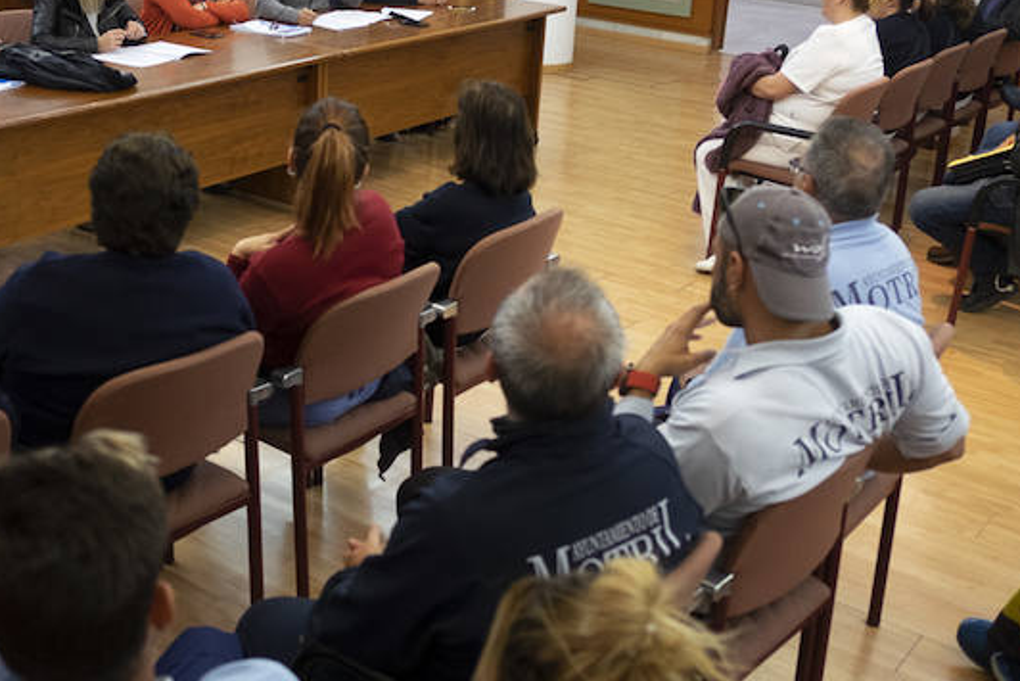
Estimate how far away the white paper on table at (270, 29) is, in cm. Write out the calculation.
Opposite edges: (236, 24), (310, 34)
True size ≈ 34.0 cm
Apparent size = √((310 − 236)² + (34 − 24)²) = 75 px
Focal length ≈ 1270 px
Distance from the camera = focal length × true size / apparent size = 1270 × 34.0 / 75 = 575.7 cm
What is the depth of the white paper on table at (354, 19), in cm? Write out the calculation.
Opposite edges: (313, 20), (389, 18)
True size ≈ 35.8 cm
Apparent size = √((389 − 313)² + (20 − 18)²) = 76 px
Distance from the camera = focal length × true size / apparent size = 1270 × 35.8 / 76 = 598.2 cm
